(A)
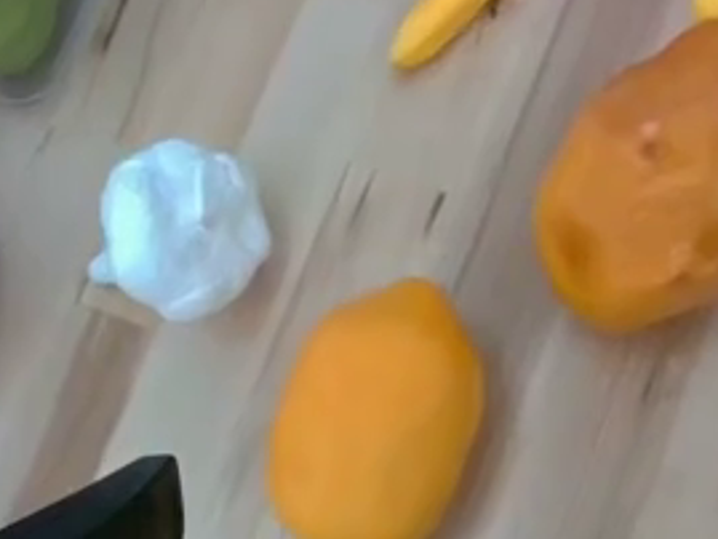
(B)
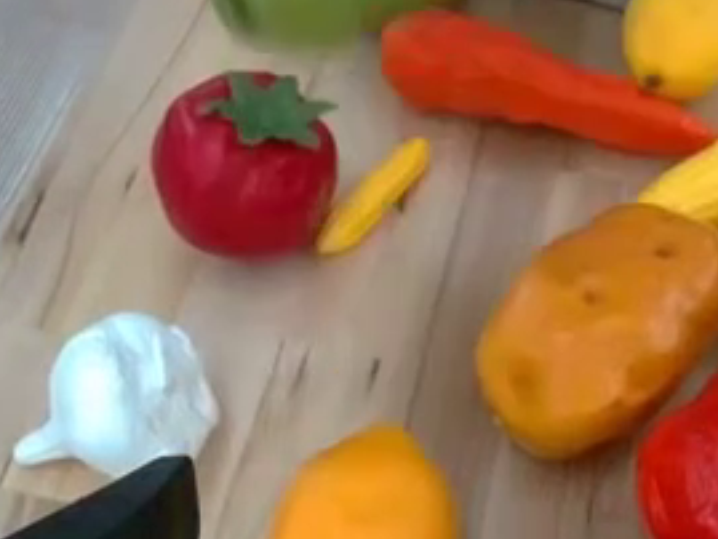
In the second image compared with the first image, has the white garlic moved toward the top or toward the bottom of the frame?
toward the bottom
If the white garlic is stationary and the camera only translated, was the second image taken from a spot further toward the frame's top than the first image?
yes
